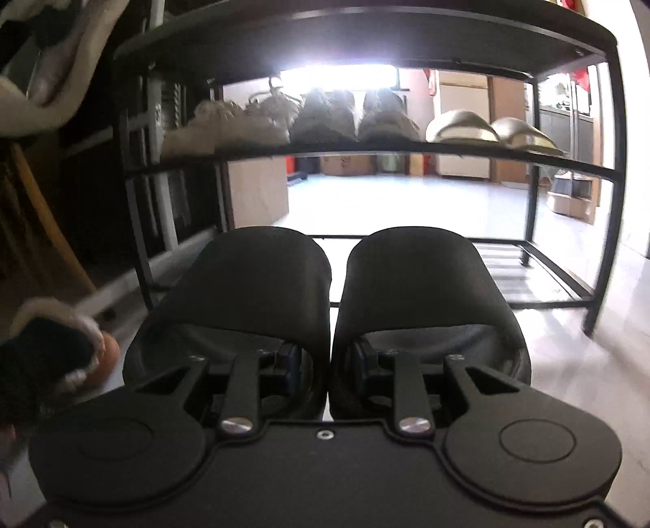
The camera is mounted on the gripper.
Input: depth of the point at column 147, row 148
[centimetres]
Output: About 53.1cm
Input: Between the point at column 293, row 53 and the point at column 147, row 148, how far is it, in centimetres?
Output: About 36.5cm
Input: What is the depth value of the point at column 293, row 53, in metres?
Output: About 0.451m
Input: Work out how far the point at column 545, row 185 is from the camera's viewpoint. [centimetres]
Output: About 202.7cm
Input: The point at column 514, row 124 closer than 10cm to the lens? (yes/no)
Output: No
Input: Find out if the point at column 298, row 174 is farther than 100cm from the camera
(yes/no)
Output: Yes
